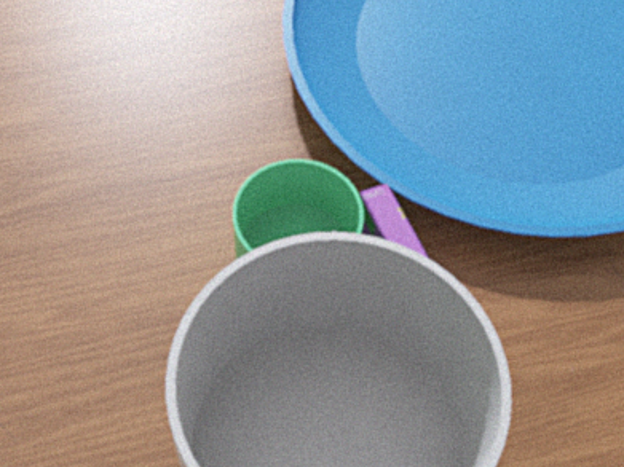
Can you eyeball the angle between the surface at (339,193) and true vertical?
0 degrees
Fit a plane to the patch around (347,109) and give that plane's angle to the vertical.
70 degrees
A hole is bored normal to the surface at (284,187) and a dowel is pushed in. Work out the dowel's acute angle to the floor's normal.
89 degrees
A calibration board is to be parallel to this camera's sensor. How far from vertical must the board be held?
59 degrees
